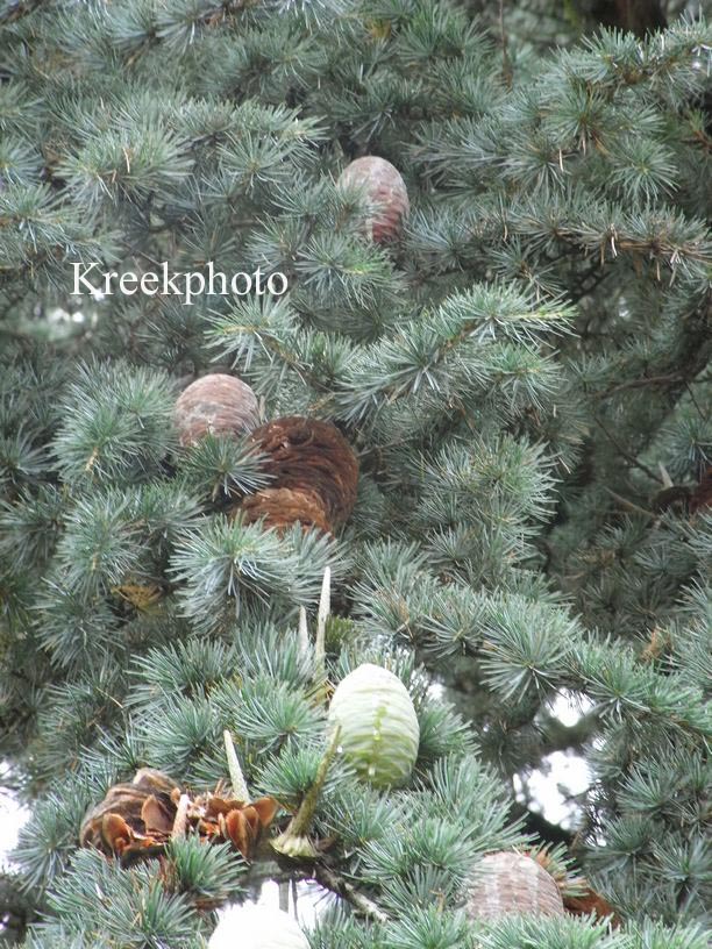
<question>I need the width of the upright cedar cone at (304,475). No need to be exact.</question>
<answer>About 7 cm</answer>
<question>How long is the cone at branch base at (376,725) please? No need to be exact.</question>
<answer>About 6 cm</answer>
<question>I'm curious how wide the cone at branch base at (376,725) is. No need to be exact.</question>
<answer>About 4 cm</answer>
